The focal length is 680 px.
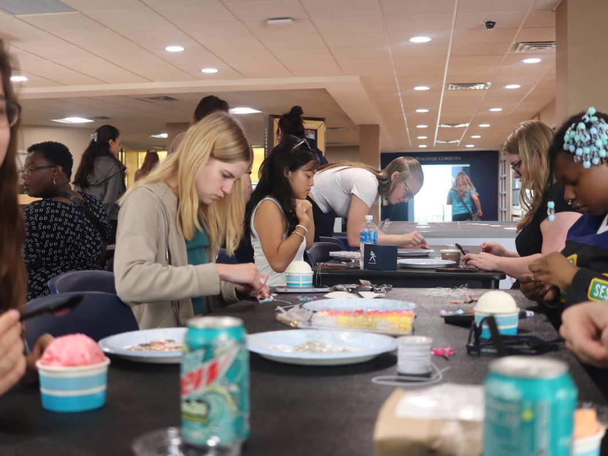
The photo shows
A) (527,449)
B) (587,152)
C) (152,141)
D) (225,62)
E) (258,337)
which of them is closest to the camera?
(527,449)

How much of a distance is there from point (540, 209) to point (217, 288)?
63.9 inches

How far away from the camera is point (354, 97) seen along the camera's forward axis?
10.00m

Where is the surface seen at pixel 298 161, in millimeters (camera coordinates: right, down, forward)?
(-29, -334, 3377)

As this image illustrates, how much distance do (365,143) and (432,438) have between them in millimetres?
12854

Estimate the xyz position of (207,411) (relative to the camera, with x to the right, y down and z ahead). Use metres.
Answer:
(-0.10, 0.19, 0.71)

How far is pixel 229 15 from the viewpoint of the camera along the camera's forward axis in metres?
6.09

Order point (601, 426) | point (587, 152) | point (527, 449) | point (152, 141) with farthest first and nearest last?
point (152, 141), point (587, 152), point (601, 426), point (527, 449)

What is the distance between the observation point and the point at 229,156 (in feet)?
7.25

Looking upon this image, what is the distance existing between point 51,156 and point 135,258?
71.8 inches

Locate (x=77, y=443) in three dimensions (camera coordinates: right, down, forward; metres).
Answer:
(-0.28, 0.26, 0.82)

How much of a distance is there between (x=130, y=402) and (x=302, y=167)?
246 centimetres

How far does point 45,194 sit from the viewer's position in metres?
3.41

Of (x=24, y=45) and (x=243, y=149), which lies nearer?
(x=243, y=149)

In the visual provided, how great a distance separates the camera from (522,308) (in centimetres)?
200

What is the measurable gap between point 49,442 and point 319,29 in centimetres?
616

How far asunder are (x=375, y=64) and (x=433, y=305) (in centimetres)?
656

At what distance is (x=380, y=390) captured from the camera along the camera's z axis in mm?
1063

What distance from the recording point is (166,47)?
286 inches

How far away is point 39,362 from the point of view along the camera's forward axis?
0.98 m

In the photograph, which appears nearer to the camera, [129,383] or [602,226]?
[129,383]

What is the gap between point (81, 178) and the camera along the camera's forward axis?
17.6ft

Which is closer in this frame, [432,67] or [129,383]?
[129,383]
